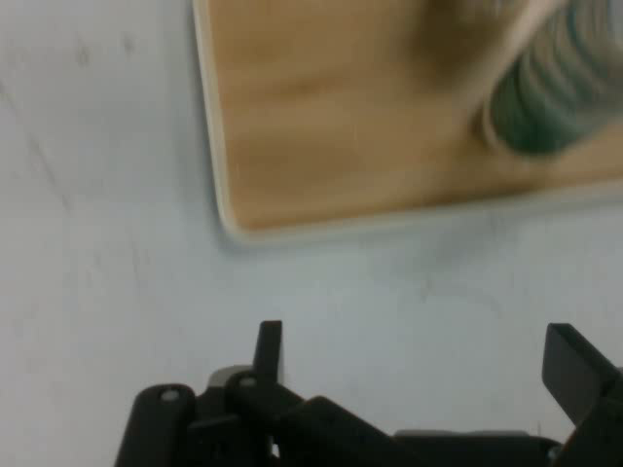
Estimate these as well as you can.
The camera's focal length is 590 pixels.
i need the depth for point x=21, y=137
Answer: About 41.6 centimetres from the camera.
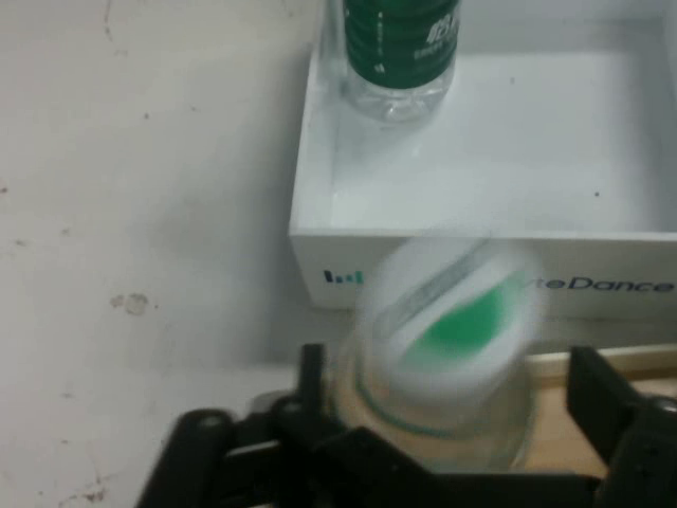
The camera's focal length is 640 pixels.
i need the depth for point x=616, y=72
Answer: About 37.8 centimetres from the camera.
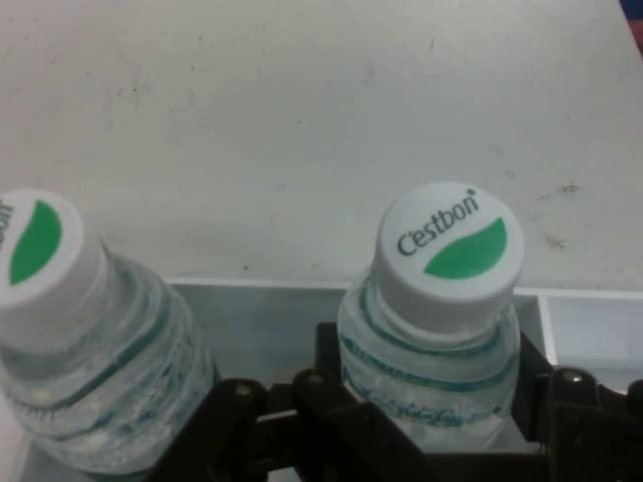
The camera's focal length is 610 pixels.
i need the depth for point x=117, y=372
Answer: About 15.8 centimetres from the camera.
